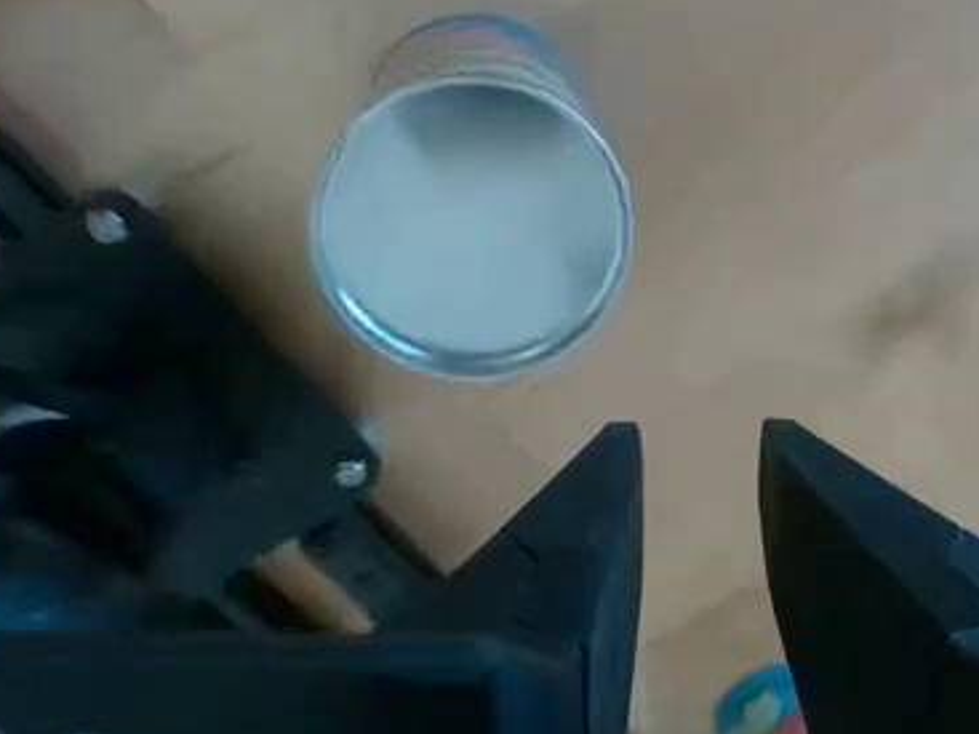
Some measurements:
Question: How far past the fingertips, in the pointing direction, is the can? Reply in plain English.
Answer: The approach depth from the fingertips to the can is about 8.2 cm.

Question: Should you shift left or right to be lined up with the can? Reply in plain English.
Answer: To bring the tool in line with the can, nudge it left.

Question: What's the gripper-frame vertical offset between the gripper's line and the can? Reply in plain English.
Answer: The up/down offset of the can from the tool axis, in the end effector's frame, is 0.8 cm up.

